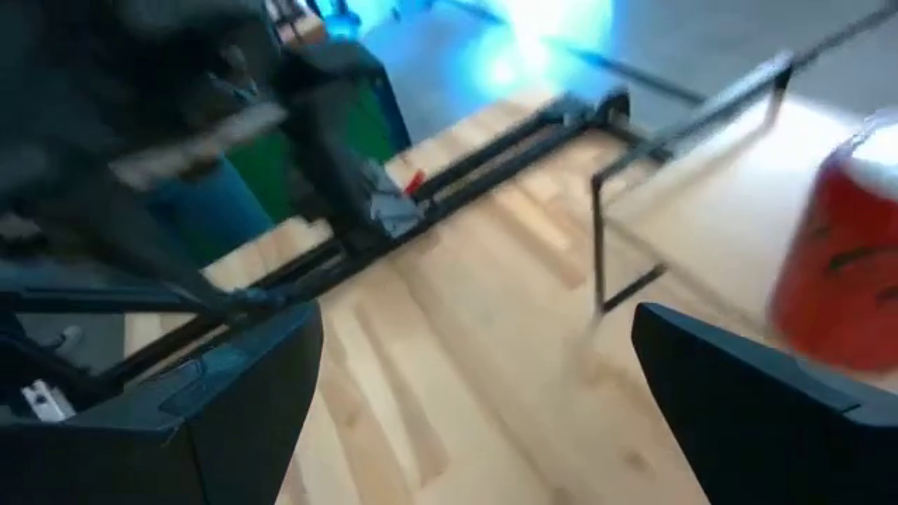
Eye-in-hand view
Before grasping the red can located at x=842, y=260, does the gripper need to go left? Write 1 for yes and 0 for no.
0
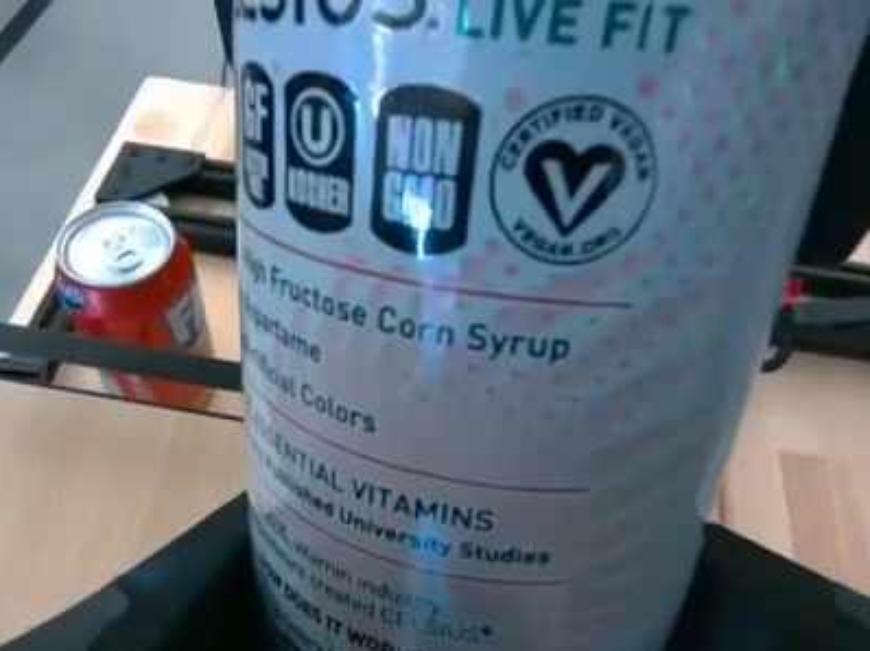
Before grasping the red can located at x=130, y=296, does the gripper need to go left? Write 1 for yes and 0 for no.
1
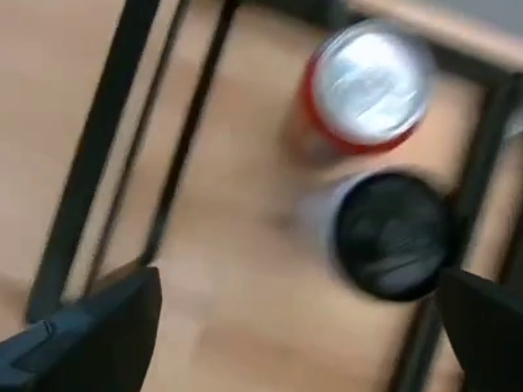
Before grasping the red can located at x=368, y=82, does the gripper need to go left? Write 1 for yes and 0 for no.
0
